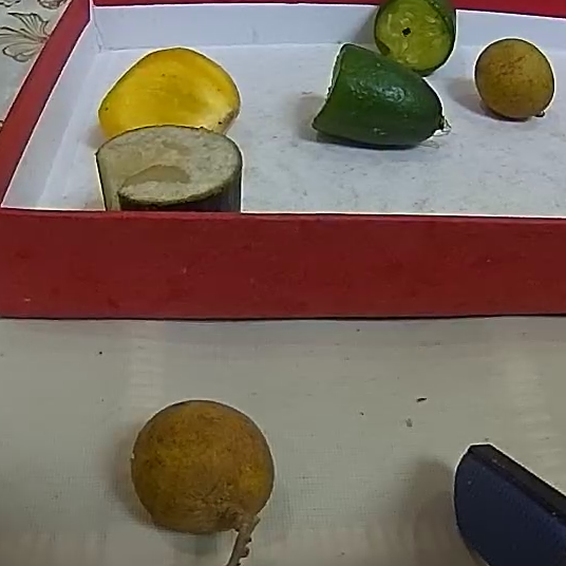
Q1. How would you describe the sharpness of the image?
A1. Slightly soft and grainy

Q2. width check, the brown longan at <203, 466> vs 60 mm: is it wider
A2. No.

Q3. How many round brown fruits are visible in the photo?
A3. Two

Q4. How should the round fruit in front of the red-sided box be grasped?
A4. Grip it gently around its sides, keeping clear of the stem, so that the skin is not crushed.

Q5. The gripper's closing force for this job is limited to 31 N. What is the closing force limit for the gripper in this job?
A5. 31 N

